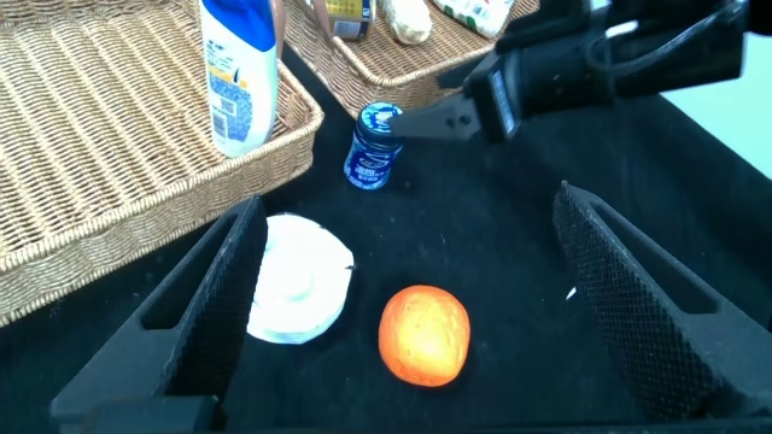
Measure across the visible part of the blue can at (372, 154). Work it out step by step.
Actual size ≈ 9.1 cm
Edges: (363, 189), (387, 103)
Size in the image = √((387 − 363)² + (189 − 103)²) = 89 px
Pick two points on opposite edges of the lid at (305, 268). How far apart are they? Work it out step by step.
Actual size ≈ 10.1 cm
Edges: (291, 344), (314, 222)
Size in the image = √((314 − 291)² + (344 − 222)²) = 124 px
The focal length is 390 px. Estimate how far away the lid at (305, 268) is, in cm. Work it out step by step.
Distance from the camera = focal length × actual size ÷ size in the image = 390 × 10.1 ÷ 124 = 31.8 cm
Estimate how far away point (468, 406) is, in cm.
32.2
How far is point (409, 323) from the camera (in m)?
0.283
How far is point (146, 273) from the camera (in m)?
0.312
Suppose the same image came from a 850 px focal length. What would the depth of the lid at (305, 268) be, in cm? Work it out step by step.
Distance from the camera = focal length × actual size ÷ size in the image = 850 × 10.1 ÷ 124 = 69.2 cm
